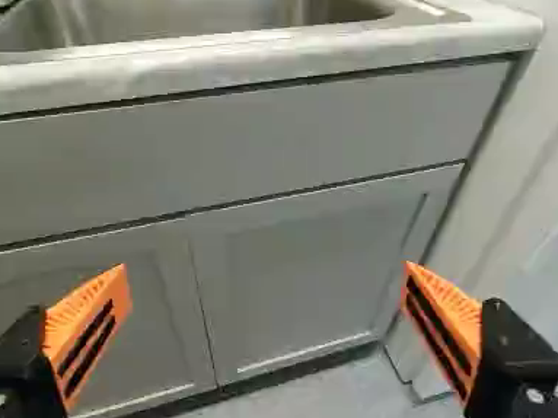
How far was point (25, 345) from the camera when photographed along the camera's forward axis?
11.4 cm

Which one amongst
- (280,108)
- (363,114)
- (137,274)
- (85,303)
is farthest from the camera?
(137,274)

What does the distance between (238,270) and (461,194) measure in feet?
1.330

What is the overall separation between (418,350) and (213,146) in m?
0.665

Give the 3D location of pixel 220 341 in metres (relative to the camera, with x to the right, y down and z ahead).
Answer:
(-0.114, 0.255, 0.674)

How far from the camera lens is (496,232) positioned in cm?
56.0

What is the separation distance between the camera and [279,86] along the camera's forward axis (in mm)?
381

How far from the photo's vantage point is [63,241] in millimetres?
408

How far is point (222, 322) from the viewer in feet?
2.073

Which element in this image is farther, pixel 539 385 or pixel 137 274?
pixel 137 274

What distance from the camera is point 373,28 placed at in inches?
15.77

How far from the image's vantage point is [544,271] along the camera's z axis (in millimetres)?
552

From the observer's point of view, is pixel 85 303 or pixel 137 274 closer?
pixel 85 303

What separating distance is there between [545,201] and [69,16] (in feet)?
2.779

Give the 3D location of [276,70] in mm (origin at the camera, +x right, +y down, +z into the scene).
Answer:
(-4, -148, 367)

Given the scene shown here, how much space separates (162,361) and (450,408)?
66.1 centimetres

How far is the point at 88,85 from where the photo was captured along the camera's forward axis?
1.042 ft
